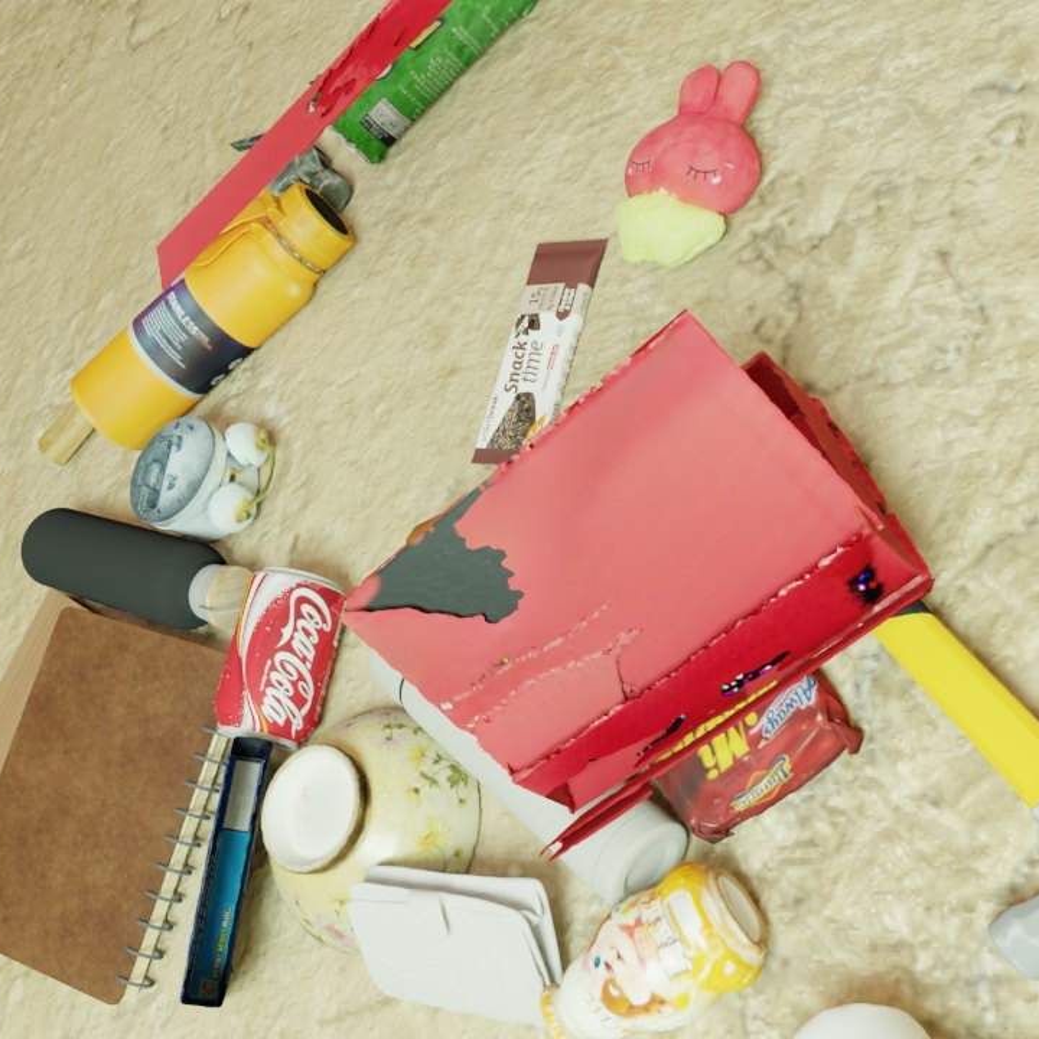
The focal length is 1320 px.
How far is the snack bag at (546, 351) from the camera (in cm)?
83.7
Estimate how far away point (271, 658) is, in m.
0.79
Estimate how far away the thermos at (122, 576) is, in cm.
92.7
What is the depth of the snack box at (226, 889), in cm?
78.2
